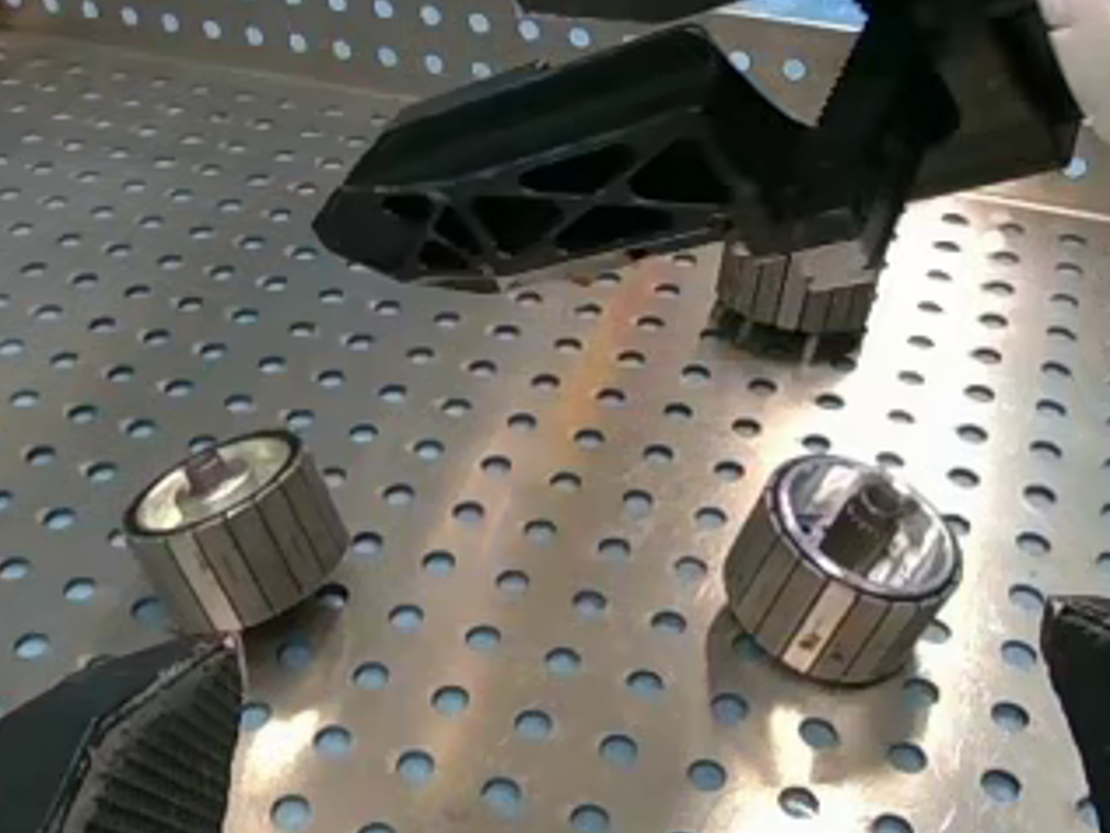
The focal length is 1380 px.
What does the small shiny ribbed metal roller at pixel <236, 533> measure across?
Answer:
3.3cm.
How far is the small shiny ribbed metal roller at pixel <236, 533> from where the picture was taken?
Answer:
22.9cm.
